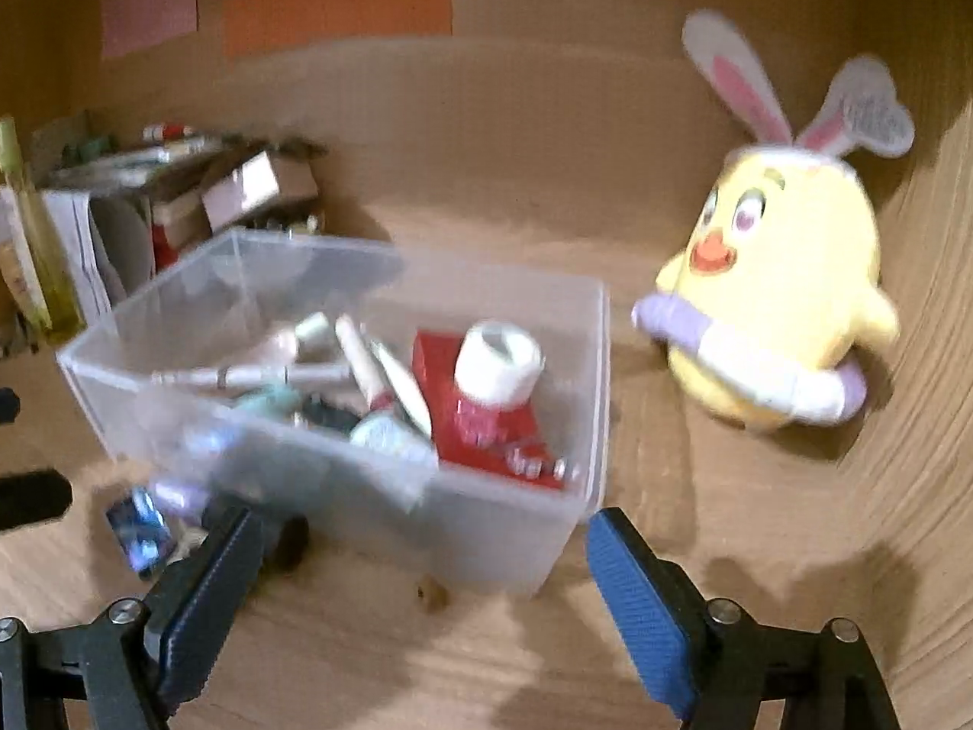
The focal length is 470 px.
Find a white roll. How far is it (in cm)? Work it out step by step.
Position in the image: (499, 365)
Opposite edges: (461, 349), (536, 382)
Size in pixels = √((536 − 461)² + (382 − 349)²) = 82 px
Actual size ≈ 3.8 cm
Distance from the camera = focal length × actual size ÷ size in pixels = 470 × 3.8 ÷ 82 = 21.8 cm
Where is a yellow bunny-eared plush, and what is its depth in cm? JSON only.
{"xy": [779, 262], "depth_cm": 18.5}
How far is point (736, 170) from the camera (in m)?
0.211
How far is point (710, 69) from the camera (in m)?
0.221
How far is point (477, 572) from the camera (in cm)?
18.4
